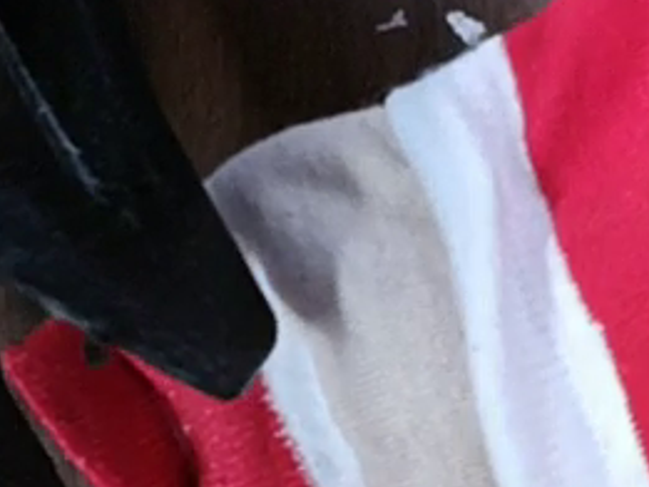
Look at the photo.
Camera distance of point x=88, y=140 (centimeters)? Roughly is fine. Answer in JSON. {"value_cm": 9}
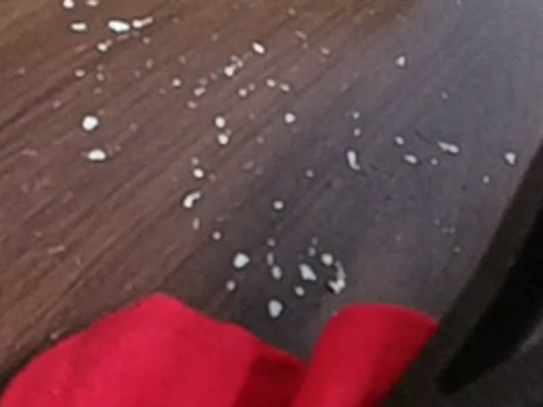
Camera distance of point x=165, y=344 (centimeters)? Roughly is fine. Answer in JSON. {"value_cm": 11}
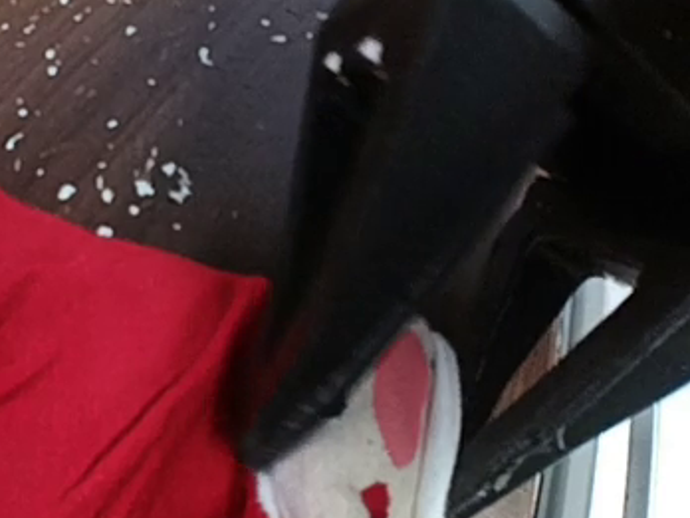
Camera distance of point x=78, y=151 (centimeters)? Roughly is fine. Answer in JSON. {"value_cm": 14}
